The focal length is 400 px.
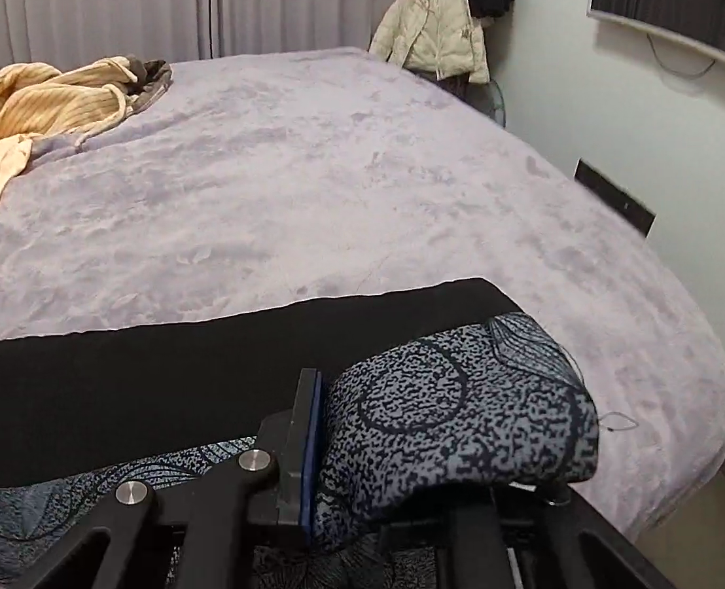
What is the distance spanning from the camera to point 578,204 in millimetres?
511

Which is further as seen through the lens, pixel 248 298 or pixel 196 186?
pixel 196 186

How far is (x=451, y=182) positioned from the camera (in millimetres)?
527

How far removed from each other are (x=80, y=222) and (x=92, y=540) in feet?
1.767

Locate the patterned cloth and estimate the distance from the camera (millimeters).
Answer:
(457,410), 74 millimeters

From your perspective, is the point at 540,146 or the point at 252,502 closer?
the point at 252,502

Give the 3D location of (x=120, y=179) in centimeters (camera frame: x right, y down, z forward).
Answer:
(-36.9, -17.3, 51.6)

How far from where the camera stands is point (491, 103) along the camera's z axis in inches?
67.85

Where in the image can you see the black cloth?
(90, 396)

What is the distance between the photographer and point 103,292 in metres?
0.347

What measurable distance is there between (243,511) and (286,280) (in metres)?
0.313

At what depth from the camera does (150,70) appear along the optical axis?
979 millimetres

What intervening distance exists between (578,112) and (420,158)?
1.089 m

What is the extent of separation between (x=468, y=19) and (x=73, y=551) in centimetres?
193.1

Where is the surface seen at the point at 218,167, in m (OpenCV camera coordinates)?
(-0.212, -0.187, 0.545)

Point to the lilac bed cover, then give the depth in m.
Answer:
(353,188), 0.499 m

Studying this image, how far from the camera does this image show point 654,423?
255 mm

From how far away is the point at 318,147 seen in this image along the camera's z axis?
1.985 ft

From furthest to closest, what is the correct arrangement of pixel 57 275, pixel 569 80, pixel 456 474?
pixel 569 80, pixel 57 275, pixel 456 474

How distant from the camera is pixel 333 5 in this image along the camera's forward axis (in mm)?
1552
